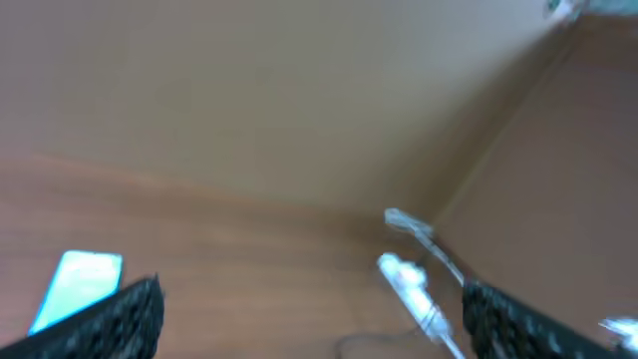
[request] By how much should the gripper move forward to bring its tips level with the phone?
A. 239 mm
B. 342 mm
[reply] A
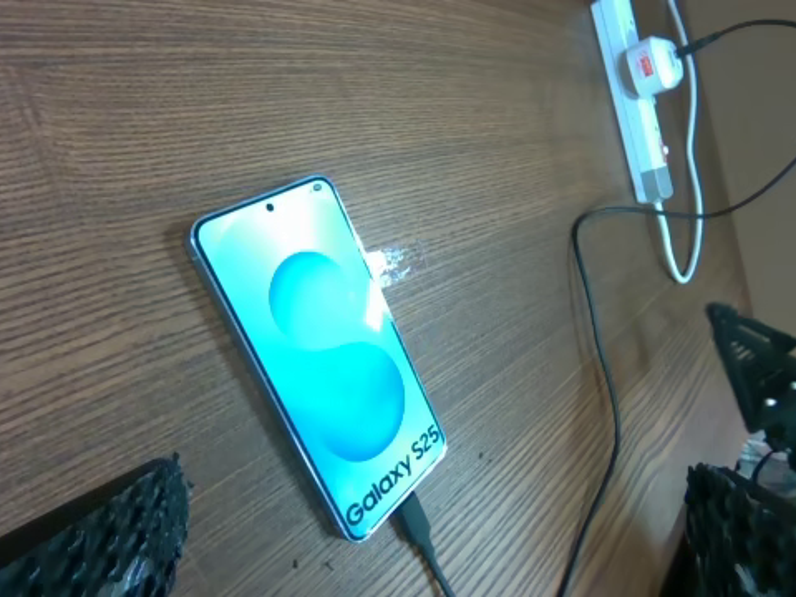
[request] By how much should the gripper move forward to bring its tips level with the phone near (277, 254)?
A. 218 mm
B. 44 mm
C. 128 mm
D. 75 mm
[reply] C
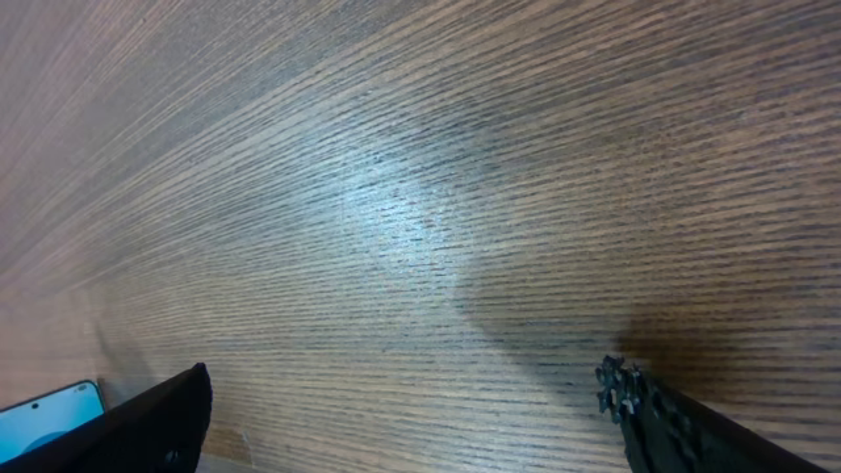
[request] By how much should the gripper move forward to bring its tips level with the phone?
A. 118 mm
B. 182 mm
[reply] A
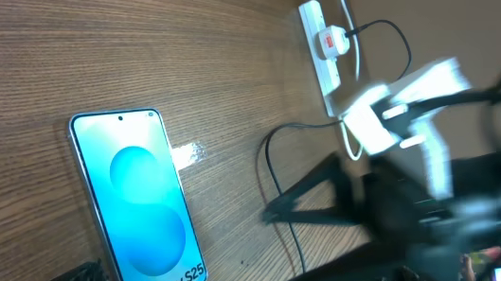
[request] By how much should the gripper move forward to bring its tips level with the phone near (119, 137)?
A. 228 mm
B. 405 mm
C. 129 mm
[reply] C
